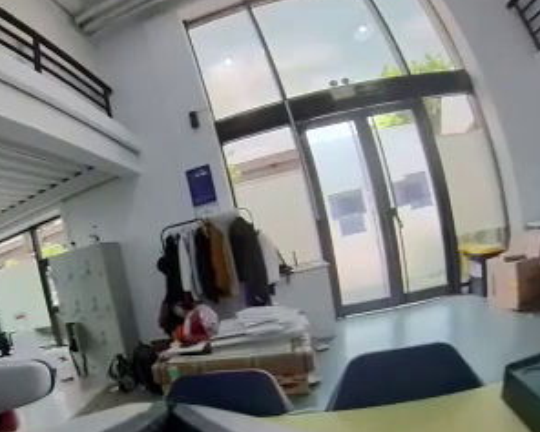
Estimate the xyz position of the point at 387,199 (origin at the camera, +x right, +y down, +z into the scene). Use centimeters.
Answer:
(143.9, -22.1, 353.2)

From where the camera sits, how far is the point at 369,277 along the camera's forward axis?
3483 millimetres

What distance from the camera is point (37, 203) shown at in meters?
3.00

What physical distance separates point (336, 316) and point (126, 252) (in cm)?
276.7

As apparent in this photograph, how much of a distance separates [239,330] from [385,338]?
1.54 m

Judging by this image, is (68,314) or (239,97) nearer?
(68,314)

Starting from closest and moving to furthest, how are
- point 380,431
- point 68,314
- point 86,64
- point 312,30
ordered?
point 380,431, point 68,314, point 86,64, point 312,30

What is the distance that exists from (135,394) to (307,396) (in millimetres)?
1548

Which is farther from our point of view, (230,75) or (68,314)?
(230,75)

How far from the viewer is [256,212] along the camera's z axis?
3.50 meters

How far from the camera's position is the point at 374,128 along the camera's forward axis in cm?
360.0

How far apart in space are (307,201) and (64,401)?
370.1 cm

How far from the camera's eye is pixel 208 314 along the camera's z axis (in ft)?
7.09

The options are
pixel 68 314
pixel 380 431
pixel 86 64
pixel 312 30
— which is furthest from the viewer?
pixel 312 30

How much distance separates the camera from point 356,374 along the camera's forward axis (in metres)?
0.65

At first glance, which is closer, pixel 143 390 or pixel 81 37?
pixel 143 390

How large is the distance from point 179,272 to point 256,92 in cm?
248.5

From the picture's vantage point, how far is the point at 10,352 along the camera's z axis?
2.65 metres

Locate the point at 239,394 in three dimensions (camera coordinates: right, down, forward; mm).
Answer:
(-51, 454, 620)

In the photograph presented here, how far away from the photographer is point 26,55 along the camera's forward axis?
5.796ft

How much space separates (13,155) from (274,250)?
285.6 centimetres

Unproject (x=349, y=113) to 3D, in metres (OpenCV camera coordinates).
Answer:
(1.010, -1.257, 3.568)

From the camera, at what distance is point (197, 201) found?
317.4cm
